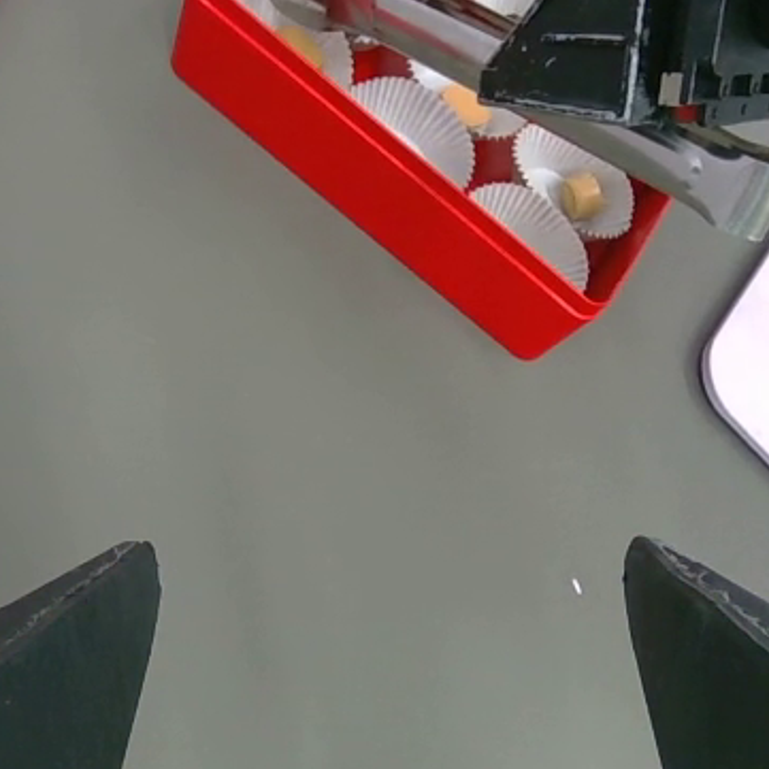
How far to the side of the end effector does the small round cream chocolate at x=582, y=197 lie?
A) right by 10.8 cm
B) left by 10.8 cm
=> A
if the hand moves 20 cm straight ahead, does it still fall short of the small round cream chocolate at x=582, y=197
A) Yes
B) No
=> A
